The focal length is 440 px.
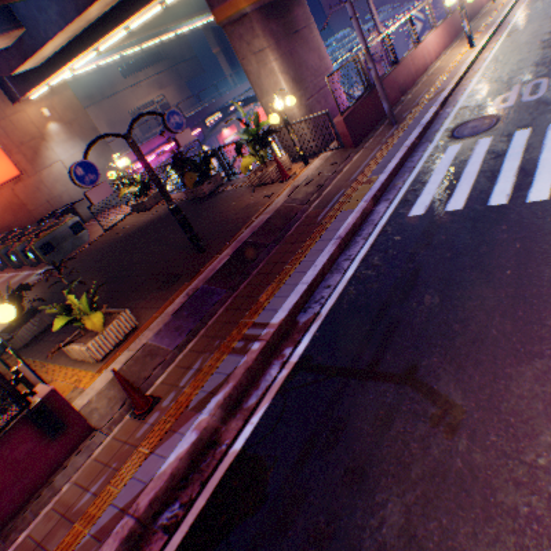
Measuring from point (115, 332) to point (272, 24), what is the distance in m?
9.79

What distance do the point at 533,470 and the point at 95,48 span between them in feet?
67.8

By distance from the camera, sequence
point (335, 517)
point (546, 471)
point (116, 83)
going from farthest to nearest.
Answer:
point (116, 83) > point (335, 517) > point (546, 471)

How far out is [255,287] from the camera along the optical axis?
8707 millimetres

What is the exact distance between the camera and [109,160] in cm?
2728

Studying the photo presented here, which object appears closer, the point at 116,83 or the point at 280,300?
the point at 280,300

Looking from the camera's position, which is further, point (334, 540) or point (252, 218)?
point (252, 218)

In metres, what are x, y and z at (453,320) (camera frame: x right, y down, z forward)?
(2.38, 0.58, 5.70)

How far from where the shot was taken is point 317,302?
7599 mm

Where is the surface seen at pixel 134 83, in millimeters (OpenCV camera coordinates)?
(-17581, -24494, 55905)

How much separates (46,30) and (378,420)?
18181 millimetres

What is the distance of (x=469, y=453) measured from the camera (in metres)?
4.25

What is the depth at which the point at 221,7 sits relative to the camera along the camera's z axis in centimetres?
1242

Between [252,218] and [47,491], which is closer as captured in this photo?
[47,491]

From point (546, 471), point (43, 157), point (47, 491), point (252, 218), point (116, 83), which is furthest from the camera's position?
point (116, 83)

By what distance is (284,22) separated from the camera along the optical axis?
1303 cm

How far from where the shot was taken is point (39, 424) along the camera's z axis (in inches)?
265

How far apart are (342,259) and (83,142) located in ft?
75.2

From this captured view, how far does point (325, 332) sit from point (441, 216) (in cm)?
319

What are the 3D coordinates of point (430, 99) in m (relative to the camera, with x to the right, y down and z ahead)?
(5.06, -5.71, 13.41)

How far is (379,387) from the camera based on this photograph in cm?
545

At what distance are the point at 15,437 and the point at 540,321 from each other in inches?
275

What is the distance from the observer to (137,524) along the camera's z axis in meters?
5.50
